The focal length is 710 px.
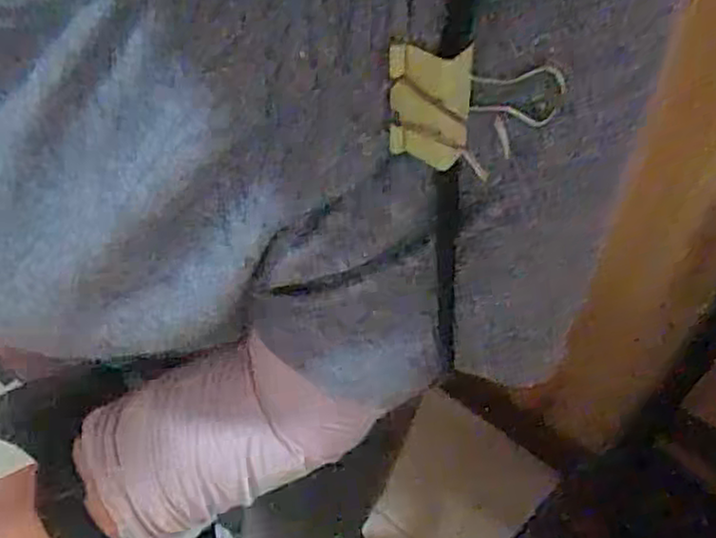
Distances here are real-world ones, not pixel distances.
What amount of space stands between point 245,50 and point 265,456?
0.239 meters

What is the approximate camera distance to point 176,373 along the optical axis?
0.378 metres

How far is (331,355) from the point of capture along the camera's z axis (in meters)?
0.260

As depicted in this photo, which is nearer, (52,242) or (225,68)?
(225,68)

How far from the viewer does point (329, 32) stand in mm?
156

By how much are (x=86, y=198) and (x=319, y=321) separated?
88 millimetres

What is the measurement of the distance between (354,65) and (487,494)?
1100 mm

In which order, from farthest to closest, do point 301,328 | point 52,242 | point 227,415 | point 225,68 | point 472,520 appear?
point 472,520, point 227,415, point 301,328, point 52,242, point 225,68

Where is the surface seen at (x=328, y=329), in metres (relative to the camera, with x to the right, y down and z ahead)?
(-0.011, 0.021, 0.253)

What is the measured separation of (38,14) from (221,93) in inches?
2.00

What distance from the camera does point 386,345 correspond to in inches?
9.62

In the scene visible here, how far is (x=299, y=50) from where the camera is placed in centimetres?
16.1

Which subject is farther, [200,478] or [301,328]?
[200,478]

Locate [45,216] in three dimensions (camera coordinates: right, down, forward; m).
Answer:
(-0.097, -0.016, 0.222)

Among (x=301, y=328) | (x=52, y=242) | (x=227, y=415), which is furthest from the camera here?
(x=227, y=415)

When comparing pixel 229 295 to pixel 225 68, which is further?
pixel 229 295

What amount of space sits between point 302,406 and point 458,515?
0.904 m

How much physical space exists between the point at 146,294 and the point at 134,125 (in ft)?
0.210

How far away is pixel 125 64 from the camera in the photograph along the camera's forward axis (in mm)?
183

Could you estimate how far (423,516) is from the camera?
46.82 inches

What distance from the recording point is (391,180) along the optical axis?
0.172 metres

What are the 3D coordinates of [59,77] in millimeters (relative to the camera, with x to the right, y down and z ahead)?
(-79, -51, 190)

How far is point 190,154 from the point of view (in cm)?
18.8
